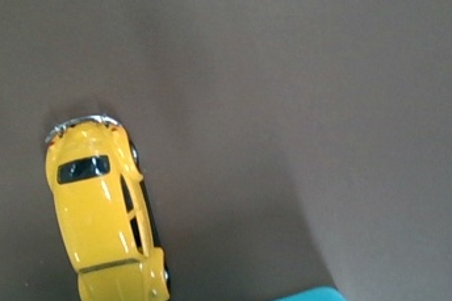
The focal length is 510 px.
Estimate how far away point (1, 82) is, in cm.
26.9
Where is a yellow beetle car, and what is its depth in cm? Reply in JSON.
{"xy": [95, 180], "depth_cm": 23.9}
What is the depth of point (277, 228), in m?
0.285
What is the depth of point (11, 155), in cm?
27.6
